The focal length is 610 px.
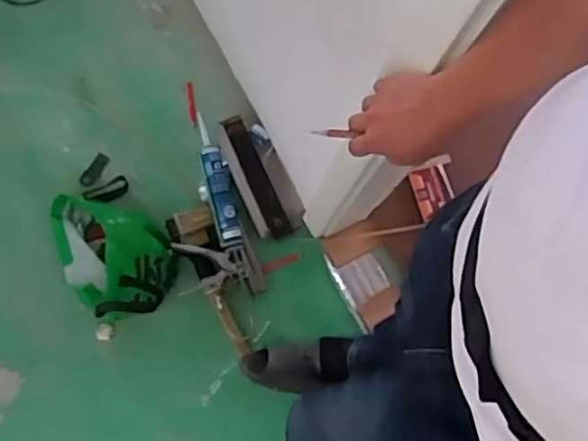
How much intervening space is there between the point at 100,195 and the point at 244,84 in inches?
17.39

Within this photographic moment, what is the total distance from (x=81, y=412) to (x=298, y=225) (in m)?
0.655

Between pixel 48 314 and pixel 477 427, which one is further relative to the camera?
pixel 48 314

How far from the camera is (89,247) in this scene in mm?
1380

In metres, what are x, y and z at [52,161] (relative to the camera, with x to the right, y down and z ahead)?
(-0.621, -0.153, 1.525)

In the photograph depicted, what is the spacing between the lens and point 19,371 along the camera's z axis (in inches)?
54.29

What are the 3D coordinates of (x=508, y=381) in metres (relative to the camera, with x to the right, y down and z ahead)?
(0.125, 0.094, 0.381)

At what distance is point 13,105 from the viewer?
4.924 ft

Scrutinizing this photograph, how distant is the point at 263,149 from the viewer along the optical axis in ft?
5.029

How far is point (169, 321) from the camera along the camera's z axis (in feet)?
4.900

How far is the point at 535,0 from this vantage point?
48.5 centimetres

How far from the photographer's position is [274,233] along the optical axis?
4.919 ft

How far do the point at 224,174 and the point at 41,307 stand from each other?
547 millimetres

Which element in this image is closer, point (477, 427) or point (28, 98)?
point (477, 427)

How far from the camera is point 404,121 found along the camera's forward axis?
0.668 metres

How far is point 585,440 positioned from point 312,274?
1183mm

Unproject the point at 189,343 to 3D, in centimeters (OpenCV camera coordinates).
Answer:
(-25.5, 29.1, 148.6)

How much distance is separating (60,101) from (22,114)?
101 mm

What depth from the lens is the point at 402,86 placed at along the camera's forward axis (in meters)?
0.681

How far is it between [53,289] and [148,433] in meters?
0.423
